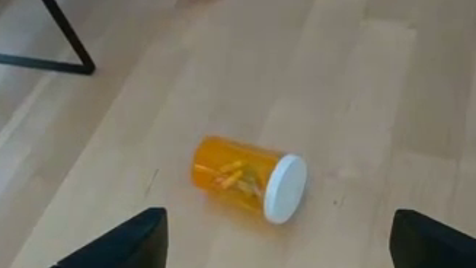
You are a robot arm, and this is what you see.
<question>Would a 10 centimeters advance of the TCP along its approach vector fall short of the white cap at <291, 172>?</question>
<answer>Yes</answer>
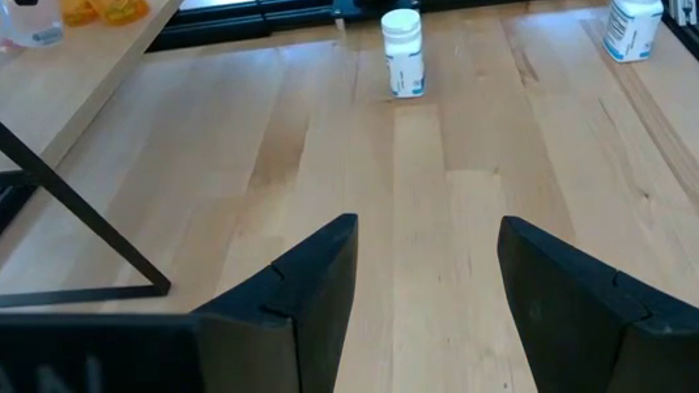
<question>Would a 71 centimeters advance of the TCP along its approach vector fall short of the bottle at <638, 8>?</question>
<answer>No</answer>
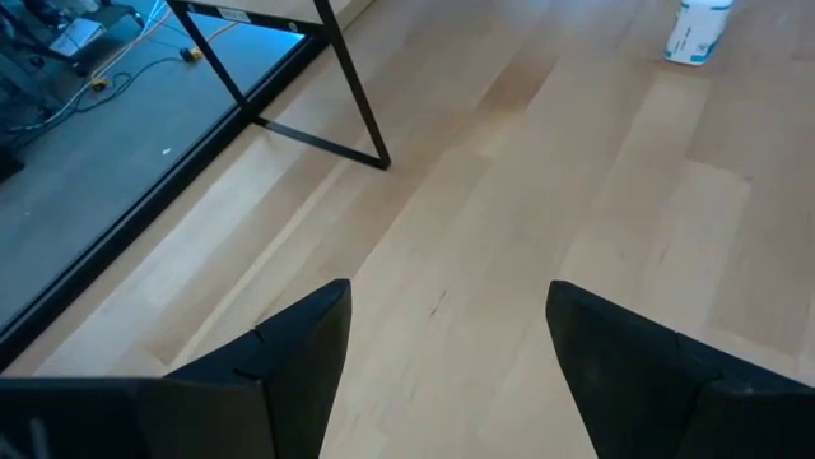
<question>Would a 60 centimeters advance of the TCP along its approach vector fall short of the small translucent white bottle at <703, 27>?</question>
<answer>No</answer>
